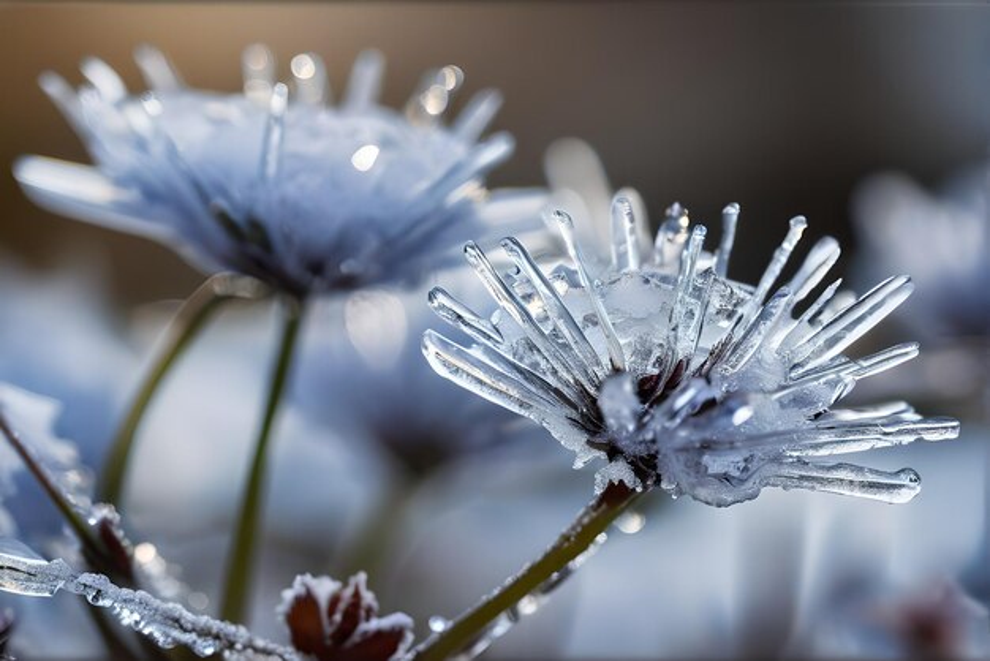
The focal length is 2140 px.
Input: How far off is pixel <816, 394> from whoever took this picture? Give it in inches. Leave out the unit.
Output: 5.2
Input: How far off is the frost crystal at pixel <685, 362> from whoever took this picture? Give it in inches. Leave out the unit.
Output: 5.2
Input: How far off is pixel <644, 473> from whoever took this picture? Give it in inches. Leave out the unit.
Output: 5.1
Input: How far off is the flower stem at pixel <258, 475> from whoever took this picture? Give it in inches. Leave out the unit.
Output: 6.2
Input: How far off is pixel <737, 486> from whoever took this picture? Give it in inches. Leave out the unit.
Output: 5.0
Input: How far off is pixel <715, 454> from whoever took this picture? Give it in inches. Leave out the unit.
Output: 5.0
